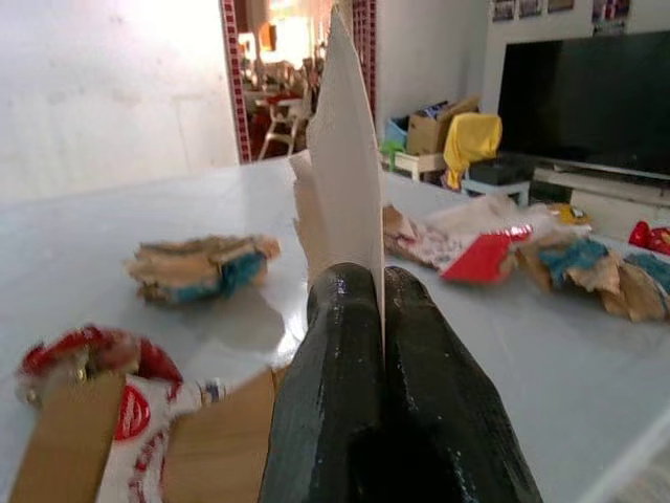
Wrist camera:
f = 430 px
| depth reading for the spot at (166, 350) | 31.3 cm |
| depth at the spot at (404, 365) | 6.3 cm |
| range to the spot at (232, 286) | 35.4 cm |
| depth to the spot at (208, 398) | 24.0 cm |
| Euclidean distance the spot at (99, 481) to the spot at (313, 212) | 15.6 cm |
